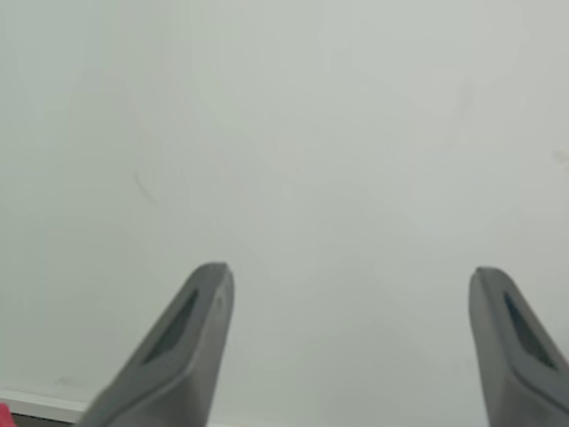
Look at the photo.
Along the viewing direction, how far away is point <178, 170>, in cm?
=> Maybe 63.8 centimeters.
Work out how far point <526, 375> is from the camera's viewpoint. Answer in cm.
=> 7.7 centimeters from the camera.
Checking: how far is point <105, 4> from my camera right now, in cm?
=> The depth is 59.8 centimeters.
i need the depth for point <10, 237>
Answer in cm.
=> 72.5 centimeters from the camera.
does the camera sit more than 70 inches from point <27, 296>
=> No
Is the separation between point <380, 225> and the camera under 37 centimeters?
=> No
